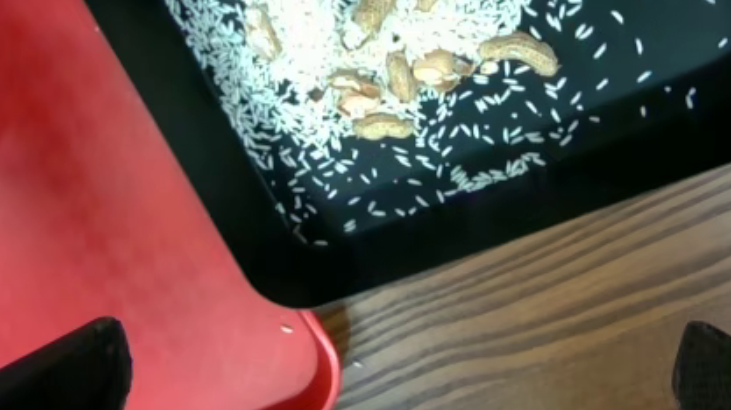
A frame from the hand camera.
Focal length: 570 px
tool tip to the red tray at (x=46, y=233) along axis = 175 mm
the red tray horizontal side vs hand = left
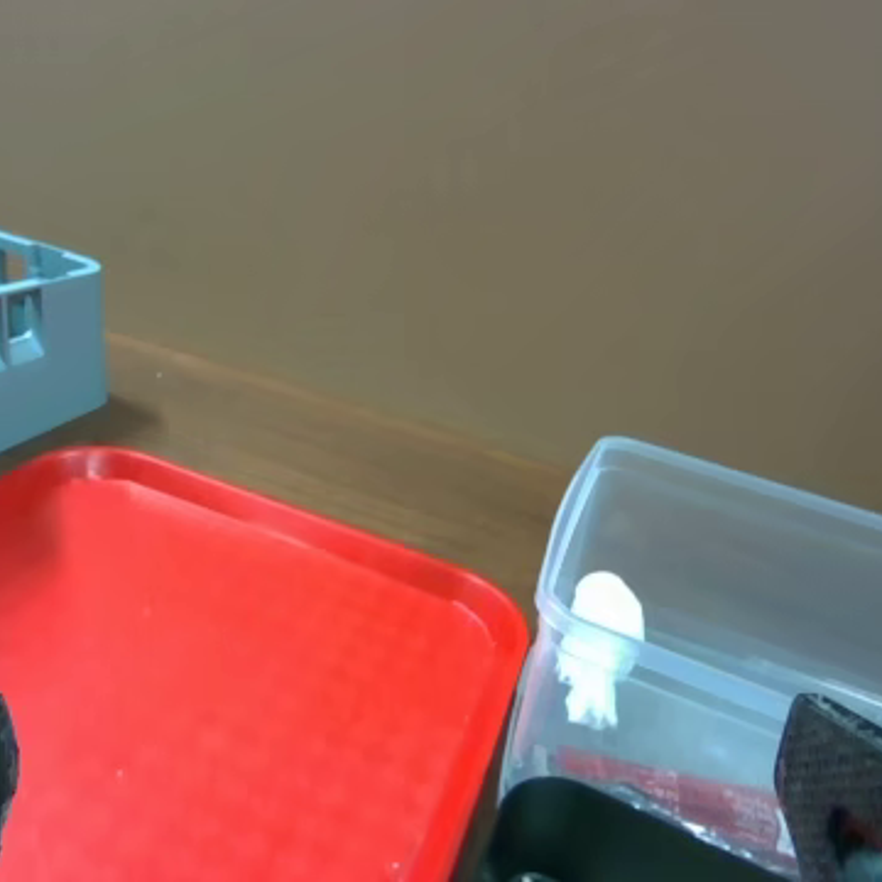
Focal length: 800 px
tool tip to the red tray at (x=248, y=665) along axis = 215 mm
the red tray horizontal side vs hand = left
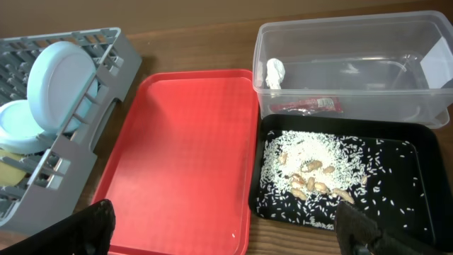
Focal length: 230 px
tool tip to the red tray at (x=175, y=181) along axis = 279 mm
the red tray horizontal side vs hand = left
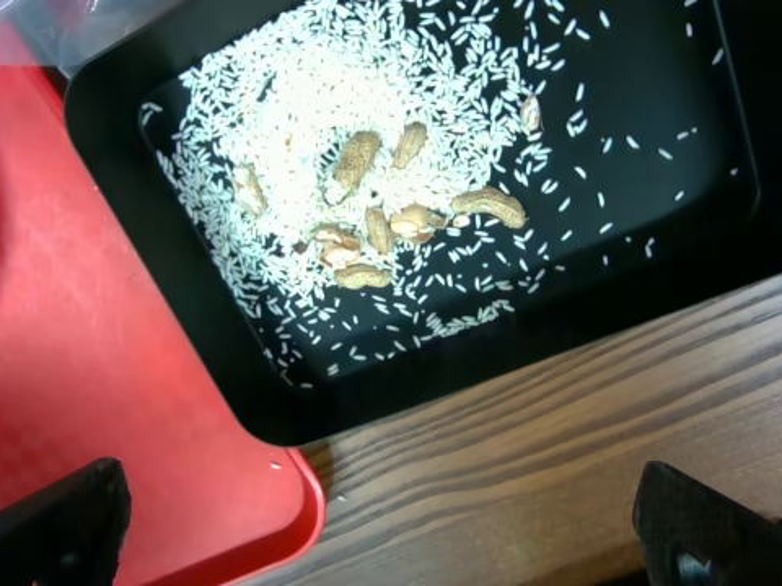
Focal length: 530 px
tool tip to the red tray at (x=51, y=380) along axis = 175 mm
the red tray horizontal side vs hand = left
